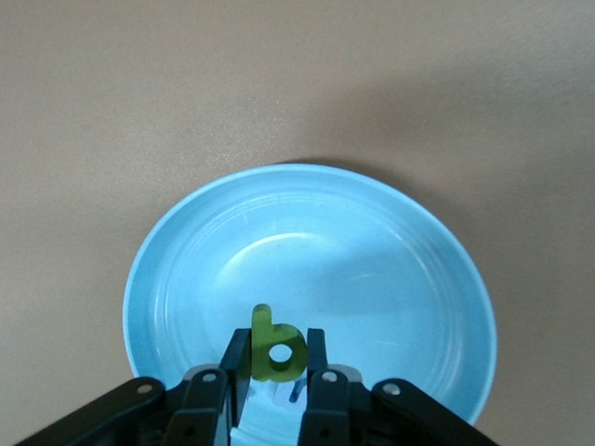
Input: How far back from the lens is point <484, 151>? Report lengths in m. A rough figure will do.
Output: 0.18 meters
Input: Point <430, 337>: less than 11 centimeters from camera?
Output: No
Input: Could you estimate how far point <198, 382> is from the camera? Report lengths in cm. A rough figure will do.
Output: 12 centimeters
